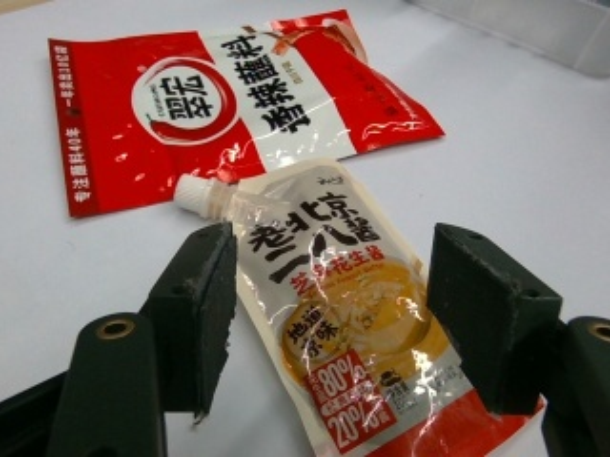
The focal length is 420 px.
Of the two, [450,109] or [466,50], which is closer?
[450,109]

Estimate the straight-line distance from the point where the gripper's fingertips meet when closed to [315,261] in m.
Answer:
0.067

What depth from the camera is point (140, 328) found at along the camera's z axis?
0.219 ft

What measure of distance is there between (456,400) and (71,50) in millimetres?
309

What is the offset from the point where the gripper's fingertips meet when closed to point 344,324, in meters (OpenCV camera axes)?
(0.008, 0.031, 0.050)

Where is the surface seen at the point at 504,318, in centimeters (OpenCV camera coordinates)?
(3.5, 1.6, 7.4)

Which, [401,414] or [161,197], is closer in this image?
[401,414]

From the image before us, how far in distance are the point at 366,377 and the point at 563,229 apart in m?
0.157

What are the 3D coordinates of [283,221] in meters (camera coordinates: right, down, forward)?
(-0.011, -0.003, 0.199)

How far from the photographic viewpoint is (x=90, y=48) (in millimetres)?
282

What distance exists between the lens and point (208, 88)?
0.890 ft

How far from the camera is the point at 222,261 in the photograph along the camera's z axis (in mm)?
87

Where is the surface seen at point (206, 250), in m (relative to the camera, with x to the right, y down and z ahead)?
(-0.021, 0.005, 0.087)

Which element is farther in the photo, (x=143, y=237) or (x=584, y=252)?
(x=584, y=252)

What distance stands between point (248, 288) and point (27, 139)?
0.163 metres

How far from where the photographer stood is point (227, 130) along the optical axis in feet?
0.806

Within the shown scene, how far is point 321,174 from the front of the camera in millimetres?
226

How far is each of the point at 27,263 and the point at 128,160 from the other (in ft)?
0.243

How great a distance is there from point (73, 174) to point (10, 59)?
0.137 m

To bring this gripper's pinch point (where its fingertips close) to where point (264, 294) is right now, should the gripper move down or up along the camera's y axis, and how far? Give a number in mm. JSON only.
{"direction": "down", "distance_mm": 20}

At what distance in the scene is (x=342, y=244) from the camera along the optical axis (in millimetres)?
188

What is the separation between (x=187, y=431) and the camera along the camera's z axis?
5.87 inches

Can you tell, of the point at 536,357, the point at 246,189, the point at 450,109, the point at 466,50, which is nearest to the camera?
the point at 536,357

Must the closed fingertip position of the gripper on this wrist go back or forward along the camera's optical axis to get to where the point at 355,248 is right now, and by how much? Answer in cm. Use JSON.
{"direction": "forward", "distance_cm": 7.3}

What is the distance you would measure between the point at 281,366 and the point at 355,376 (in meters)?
0.029

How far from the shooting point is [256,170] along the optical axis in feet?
0.758

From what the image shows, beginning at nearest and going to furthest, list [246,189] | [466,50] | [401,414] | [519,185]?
[401,414]
[246,189]
[519,185]
[466,50]
